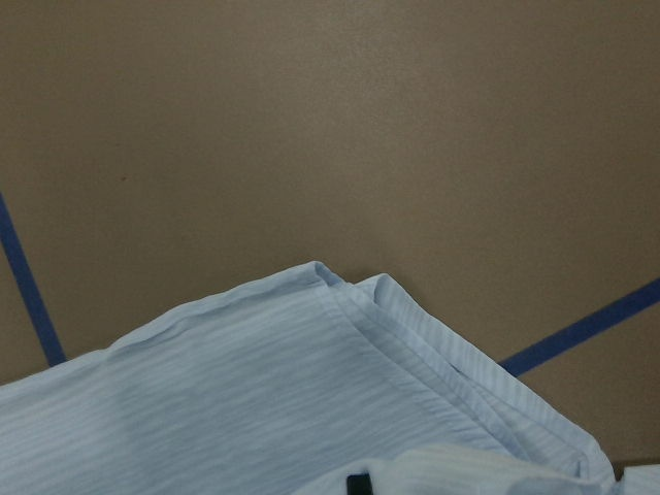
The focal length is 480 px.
Is the gap between the camera and pixel (392, 270) smaller than 20 cm?
nope
Let me know the depth of pixel (421, 451). (Unit: centimetres) Roughly is fine.
18 cm
what is distance of pixel (232, 69) to the camera
(Unit: centimetres) Roughly is fine.
27 cm
Compute the depth of pixel (356, 255) in camera coordinates. (Unit: centimetres) Roughly is fine.
25 cm
distance from pixel (392, 270) to pixel (421, 451)? (Unit: centimetres) Roughly is fine.
9 cm
Pixel (32, 475) is how far from the camera? (Unit: centimetres) Roughly is fine.
24 cm
Pixel (526, 90) is how far from the camera? (Unit: centimetres) Roughly is fine.
26 cm
the depth at pixel (348, 389)? (Unit: centimetres) Roughly is fine.
23 cm
